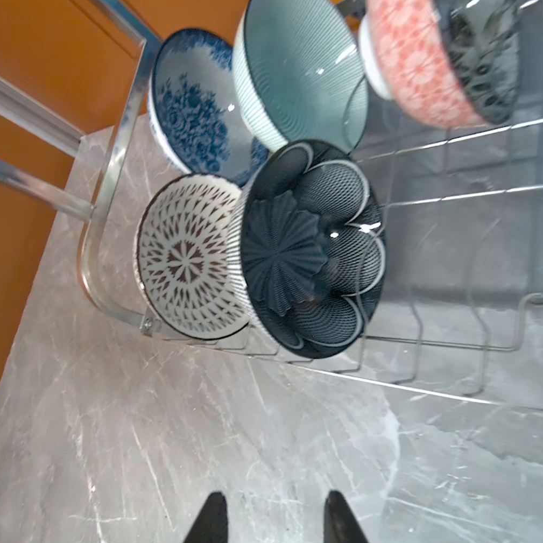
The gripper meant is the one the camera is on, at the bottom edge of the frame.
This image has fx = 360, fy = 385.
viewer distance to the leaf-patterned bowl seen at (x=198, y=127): 0.34m
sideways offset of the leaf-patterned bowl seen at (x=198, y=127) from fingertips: left by 0.08m
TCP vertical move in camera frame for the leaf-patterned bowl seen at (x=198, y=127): up
